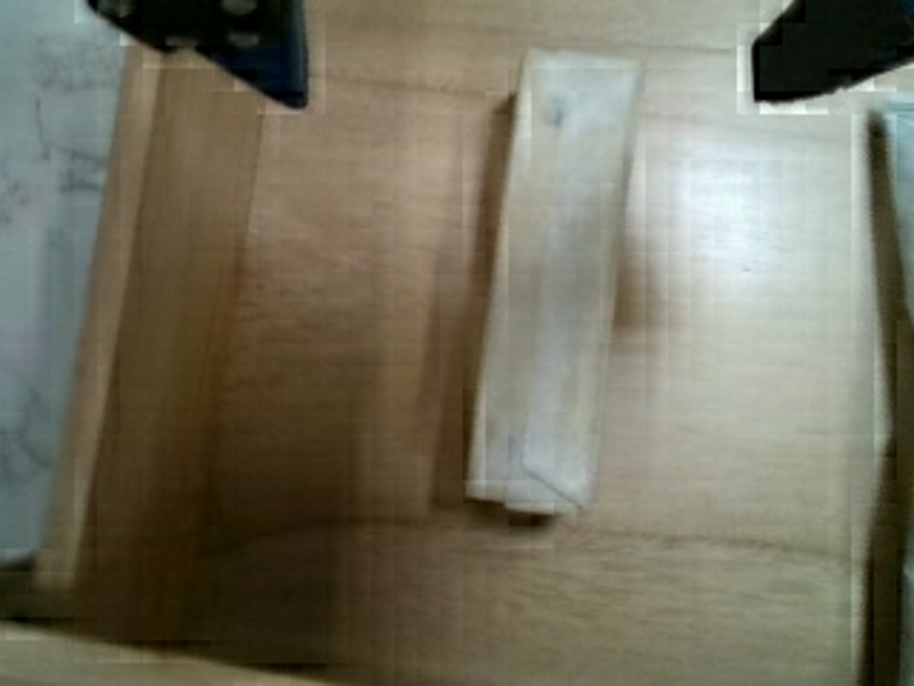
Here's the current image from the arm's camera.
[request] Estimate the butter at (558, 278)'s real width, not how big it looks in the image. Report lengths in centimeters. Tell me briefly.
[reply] The width of the butter at (558, 278) is 3.0 centimetres.
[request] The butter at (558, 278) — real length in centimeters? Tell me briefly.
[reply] The object referred to as the butter at (558, 278) is roughly 11.9 centimetres long.
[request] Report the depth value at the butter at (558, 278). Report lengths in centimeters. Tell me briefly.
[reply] Relative to the camera, the butter at (558, 278) sits at a depth of 22.4 centimetres.
